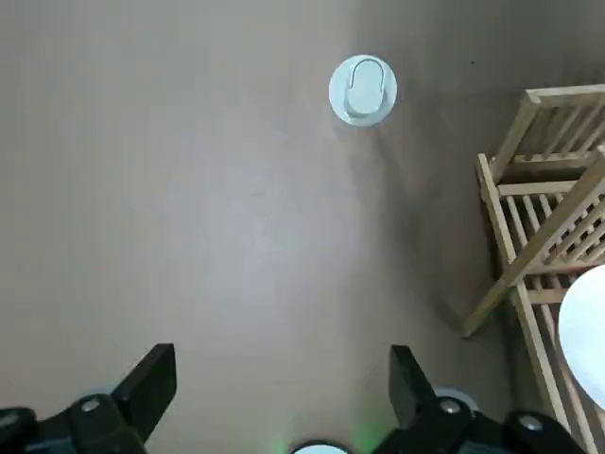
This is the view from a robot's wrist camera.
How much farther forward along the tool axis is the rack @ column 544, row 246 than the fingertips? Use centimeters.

22.1

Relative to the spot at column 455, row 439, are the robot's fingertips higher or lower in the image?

higher

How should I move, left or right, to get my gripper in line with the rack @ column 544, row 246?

right

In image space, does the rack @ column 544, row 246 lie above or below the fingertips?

above

